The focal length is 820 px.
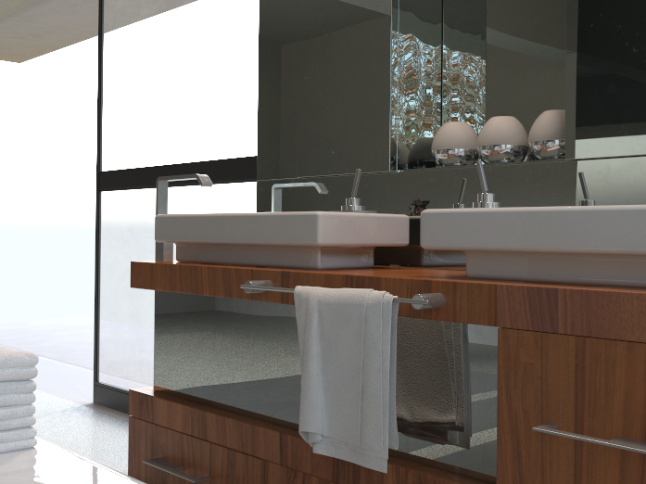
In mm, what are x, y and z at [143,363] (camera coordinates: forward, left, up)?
(8886, 1960, -1318)

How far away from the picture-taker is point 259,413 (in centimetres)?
217

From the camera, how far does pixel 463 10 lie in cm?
248

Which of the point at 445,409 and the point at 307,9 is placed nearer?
the point at 445,409

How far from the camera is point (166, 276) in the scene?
94.8 inches

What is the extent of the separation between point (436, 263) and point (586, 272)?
0.72 meters

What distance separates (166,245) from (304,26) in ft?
2.81

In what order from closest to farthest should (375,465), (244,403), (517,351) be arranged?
(517,351) → (375,465) → (244,403)

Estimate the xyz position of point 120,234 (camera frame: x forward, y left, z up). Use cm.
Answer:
(614, 153, 6)

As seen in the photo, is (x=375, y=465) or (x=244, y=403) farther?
(x=244, y=403)

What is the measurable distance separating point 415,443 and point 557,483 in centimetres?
37

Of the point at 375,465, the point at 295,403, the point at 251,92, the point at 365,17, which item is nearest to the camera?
the point at 375,465

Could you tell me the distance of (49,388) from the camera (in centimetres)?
412

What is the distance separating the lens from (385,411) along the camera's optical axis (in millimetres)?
1676

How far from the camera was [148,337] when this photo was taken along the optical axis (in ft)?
32.5

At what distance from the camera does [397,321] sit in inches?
72.3

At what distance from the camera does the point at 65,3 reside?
533 cm

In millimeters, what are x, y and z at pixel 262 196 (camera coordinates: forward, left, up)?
(2812, 207, 158)

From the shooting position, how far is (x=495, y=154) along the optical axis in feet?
7.17

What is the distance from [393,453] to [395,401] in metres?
0.21

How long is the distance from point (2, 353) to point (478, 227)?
3.25 feet

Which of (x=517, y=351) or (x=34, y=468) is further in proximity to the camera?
(x=517, y=351)

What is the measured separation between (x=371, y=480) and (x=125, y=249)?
4.59 m
